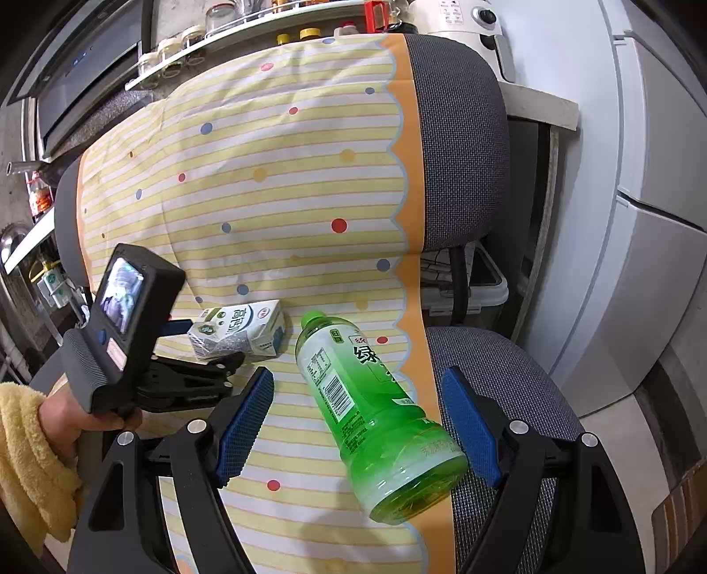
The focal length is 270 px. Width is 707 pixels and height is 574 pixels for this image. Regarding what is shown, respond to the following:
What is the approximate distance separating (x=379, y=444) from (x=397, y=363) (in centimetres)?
13.8

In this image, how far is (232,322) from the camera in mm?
288

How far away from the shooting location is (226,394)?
0.19 metres

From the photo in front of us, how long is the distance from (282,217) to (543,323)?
570 millimetres

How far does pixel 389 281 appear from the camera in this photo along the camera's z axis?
0.32 metres

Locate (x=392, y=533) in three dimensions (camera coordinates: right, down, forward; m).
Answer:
(0.023, 0.150, 0.127)

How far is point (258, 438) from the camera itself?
0.655 ft

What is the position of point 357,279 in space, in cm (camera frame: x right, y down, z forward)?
(0.2, -2.5, 31.3)

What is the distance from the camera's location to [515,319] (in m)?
0.53

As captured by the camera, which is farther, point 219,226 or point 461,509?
point 219,226

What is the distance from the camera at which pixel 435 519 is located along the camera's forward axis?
0.13 m

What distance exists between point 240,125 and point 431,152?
0.20 meters

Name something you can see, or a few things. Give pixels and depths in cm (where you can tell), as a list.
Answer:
- grey office chair [460, 145]: 22.6 cm
- carton [238, 328]: 27.6 cm
- bottle [374, 414]: 14.7 cm
- bin [481, 286]: 50.9 cm
- yellow striped cloth [274, 190]: 25.1 cm
- white cabinet [654, 220]

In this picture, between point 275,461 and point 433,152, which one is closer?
point 275,461

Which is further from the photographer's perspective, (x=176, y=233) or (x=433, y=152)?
(x=176, y=233)

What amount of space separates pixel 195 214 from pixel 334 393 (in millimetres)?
247

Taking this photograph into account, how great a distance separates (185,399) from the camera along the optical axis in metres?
0.16

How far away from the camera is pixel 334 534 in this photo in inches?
5.11
